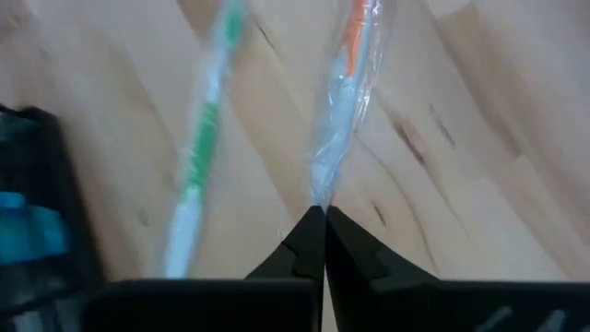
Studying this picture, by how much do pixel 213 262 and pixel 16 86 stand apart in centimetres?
18.0

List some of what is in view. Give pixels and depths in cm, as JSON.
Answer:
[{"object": "orange toothbrush", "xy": [343, 102], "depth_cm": 17.7}, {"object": "green toothbrush", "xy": [201, 157], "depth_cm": 17.7}]

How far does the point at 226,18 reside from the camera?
18.4 cm

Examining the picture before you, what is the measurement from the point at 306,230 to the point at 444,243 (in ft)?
0.381

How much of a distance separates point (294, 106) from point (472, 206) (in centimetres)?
11.5

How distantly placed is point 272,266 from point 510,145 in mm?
165

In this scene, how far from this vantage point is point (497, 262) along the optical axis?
160 mm

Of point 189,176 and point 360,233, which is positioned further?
point 189,176

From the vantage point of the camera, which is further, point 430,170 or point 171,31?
point 171,31

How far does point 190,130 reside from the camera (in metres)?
0.184

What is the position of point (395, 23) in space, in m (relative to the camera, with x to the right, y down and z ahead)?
(0.060, -0.086, 0.179)

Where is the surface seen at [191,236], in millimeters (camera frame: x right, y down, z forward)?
(-59, 40, 171)

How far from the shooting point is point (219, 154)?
18.1 centimetres

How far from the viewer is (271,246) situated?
0.173 meters

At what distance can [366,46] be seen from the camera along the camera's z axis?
17.9cm

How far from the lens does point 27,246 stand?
0.166 meters

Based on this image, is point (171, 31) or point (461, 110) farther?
point (171, 31)

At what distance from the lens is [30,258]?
16.6 cm
